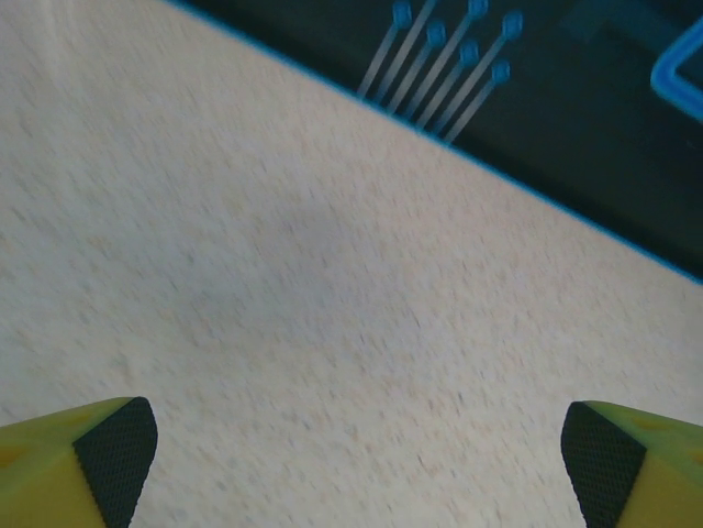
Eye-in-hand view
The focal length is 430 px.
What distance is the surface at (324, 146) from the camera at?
Approx. 38.9 cm.
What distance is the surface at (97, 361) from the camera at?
Approx. 22.8 cm.
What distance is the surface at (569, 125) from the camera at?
Approx. 44.8 cm.
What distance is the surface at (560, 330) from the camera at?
Approx. 38.8 cm.
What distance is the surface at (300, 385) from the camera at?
Approx. 26.6 cm.
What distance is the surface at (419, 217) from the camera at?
Approx. 39.2 cm.
